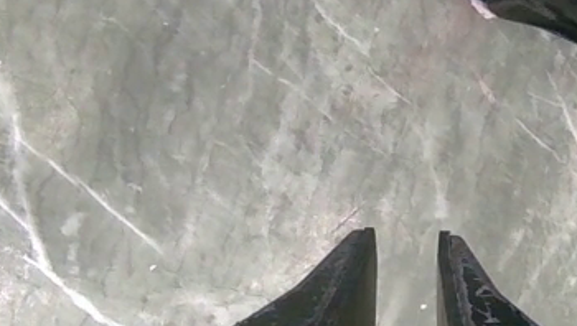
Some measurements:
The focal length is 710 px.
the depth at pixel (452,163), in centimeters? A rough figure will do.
29 cm
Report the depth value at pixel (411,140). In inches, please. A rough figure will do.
11 in
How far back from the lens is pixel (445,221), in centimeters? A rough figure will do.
29 cm
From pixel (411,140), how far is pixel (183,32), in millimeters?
95 mm
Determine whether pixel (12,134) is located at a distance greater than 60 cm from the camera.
No
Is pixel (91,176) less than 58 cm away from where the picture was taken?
Yes
